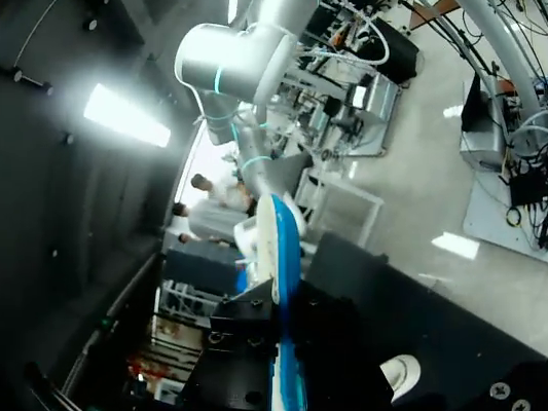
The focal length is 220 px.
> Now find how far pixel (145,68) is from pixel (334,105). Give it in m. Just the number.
2.87
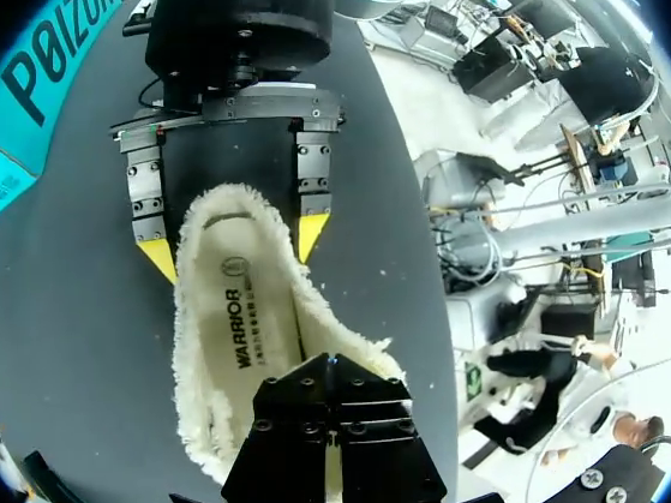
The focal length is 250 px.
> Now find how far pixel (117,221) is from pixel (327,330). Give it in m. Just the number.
0.18
